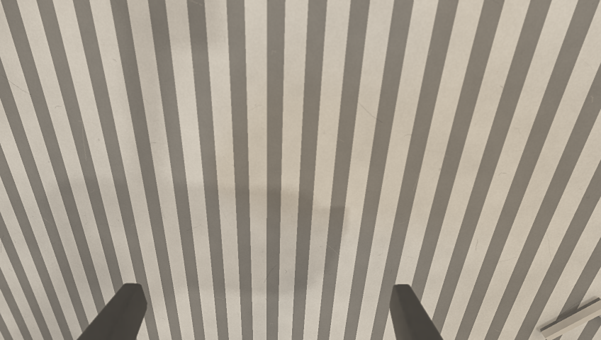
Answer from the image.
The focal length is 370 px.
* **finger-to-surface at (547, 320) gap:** 15.6 cm
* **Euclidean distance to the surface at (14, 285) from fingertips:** 19.0 cm
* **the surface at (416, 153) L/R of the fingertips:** right
